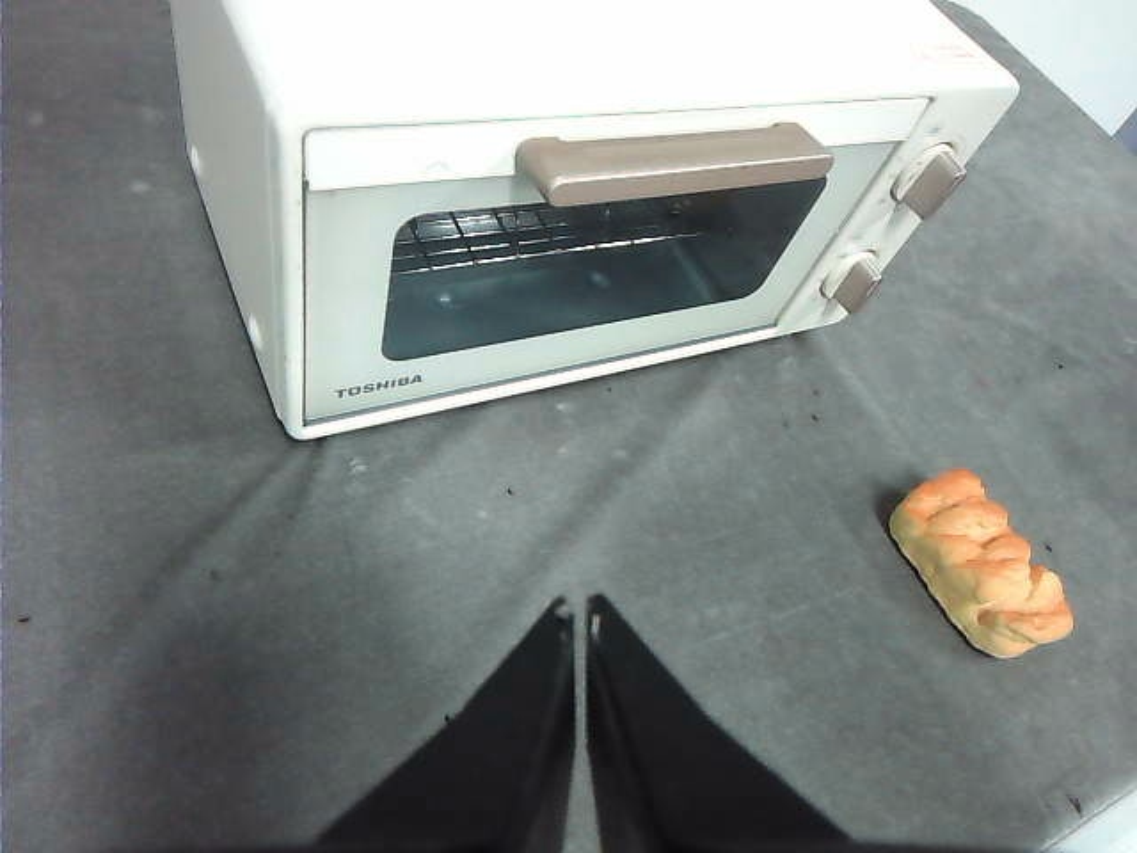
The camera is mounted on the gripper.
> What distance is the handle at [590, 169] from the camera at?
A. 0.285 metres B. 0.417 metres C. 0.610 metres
A
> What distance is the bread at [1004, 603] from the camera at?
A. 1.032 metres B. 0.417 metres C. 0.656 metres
B
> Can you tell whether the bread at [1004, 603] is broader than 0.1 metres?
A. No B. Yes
A
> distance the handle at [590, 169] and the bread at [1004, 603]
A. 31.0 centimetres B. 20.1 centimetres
A
